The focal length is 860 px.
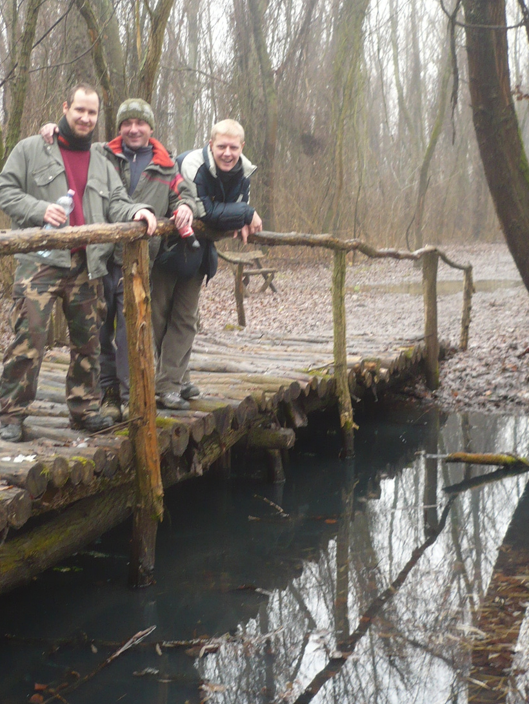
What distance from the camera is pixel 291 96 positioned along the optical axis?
20.5 metres

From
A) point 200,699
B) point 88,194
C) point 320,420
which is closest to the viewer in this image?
point 200,699

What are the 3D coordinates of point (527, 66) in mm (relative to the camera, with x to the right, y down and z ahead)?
(10006, -10889, 33028)

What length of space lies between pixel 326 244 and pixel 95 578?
357 cm

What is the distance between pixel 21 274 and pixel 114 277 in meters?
0.75

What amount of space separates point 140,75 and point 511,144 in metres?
4.12

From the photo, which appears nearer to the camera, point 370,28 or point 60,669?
point 60,669

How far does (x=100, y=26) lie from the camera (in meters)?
10.4

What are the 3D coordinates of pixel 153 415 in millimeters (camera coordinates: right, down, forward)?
(-647, 367, 4981)

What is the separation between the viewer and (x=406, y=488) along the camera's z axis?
721 centimetres

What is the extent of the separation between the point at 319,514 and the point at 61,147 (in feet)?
11.0

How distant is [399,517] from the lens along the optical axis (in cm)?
653

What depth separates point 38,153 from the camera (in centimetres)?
471

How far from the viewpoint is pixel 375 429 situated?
9.15m

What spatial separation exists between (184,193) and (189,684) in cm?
277

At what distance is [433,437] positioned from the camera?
871 centimetres

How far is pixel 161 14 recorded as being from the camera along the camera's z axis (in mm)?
8544

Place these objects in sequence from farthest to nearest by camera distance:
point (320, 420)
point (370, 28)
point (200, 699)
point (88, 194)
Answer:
point (370, 28) > point (320, 420) > point (88, 194) > point (200, 699)

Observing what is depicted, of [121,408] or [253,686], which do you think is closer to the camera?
[253,686]

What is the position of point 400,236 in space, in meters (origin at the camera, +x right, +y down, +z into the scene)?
(3.70, -3.15, 23.58)

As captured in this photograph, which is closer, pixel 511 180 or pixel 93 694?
pixel 93 694

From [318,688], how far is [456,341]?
28.7 ft

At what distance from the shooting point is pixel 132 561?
204 inches
